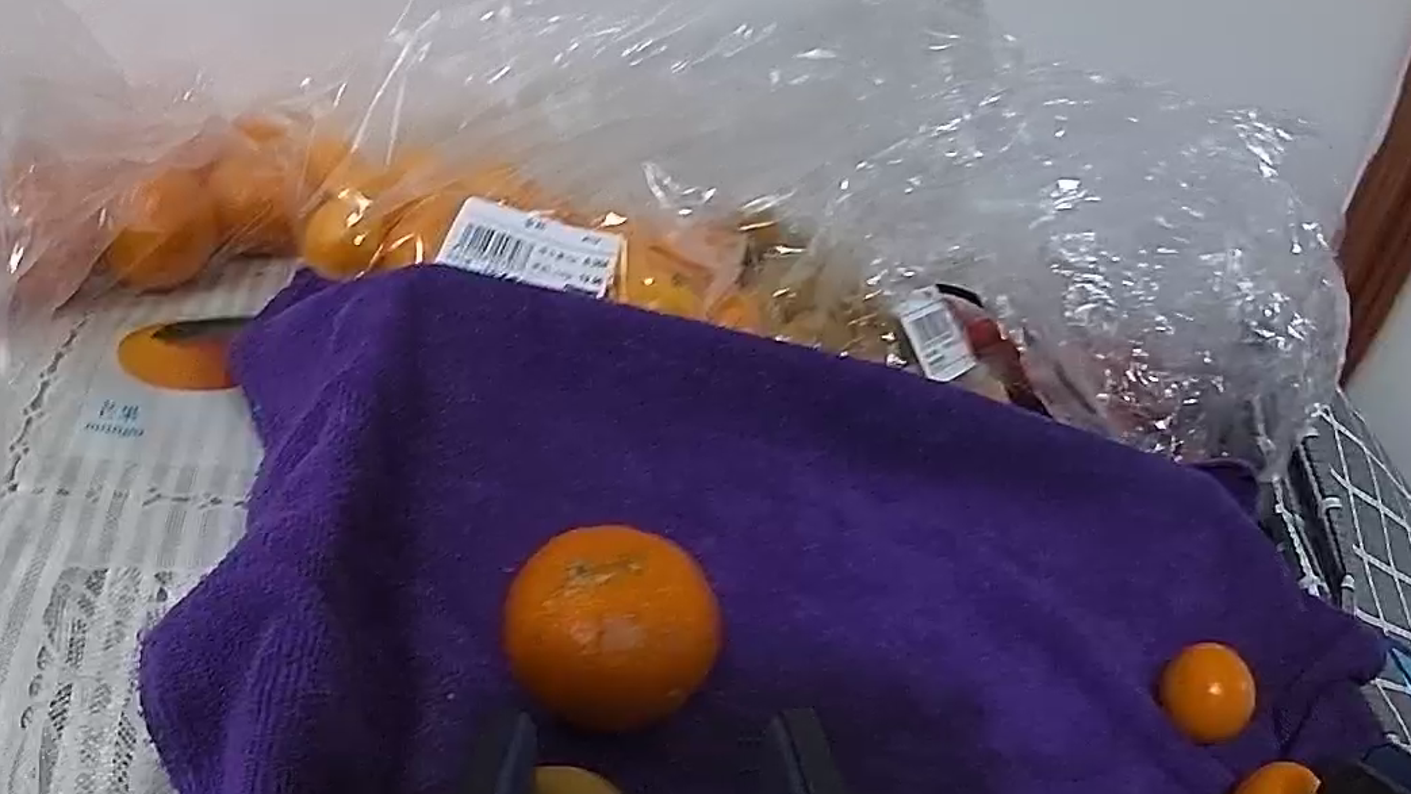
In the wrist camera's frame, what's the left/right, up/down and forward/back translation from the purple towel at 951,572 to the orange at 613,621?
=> 9.9 centimetres left, 0.2 centimetres down and 9.2 centimetres back.
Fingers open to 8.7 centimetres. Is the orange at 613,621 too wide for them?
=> No.
